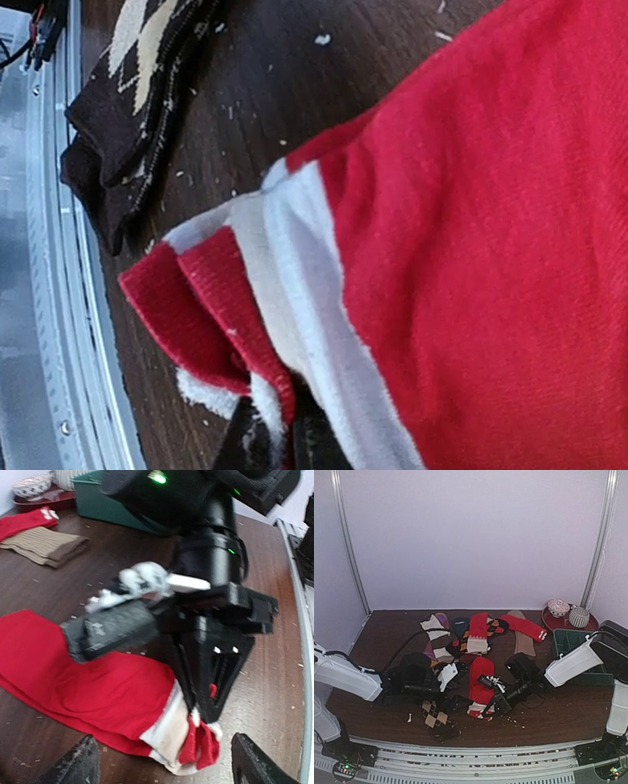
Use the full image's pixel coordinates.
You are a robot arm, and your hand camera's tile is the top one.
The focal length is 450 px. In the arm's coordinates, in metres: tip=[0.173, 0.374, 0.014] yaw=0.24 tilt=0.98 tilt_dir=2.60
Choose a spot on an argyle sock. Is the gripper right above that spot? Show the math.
Argyle sock: at (162, 5)
Going straight down, the gripper lands at: (304, 408)
Offset right in the picture: about -0.056 m
Offset up in the picture: about 0.131 m
Picture right, in the arm's axes = (cos(yaw), sin(yaw)) = (cos(0.24), sin(0.24)) = (0.971, 0.238)
Picture up, in the arm's axes = (-sin(yaw), cos(yaw)) = (-0.238, 0.971)
Move = offset right * picture right + offset up * picture up = -0.056 * (0.971, 0.238) + 0.131 * (-0.238, 0.971) = (-0.086, 0.114) m
Target = tip + move = (0.173, 0.374) + (-0.086, 0.114) = (0.087, 0.488) m
Distance to move = sqrt((-0.086)^2 + 0.114^2) = 0.143 m
Lined up (within 0.02 m)? 0.143 >= 0.02, so no
